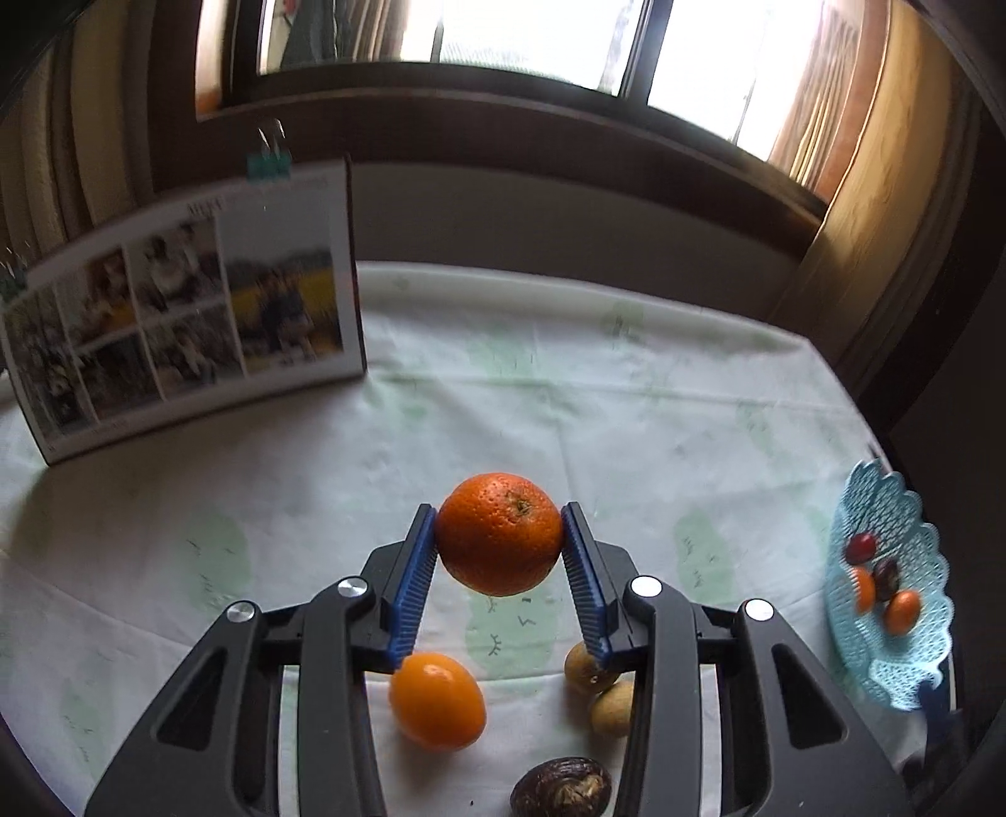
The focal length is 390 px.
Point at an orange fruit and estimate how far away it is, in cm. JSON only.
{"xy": [497, 528], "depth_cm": 10.2}
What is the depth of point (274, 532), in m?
0.169
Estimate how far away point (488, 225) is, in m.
0.544
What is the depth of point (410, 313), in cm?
29.4
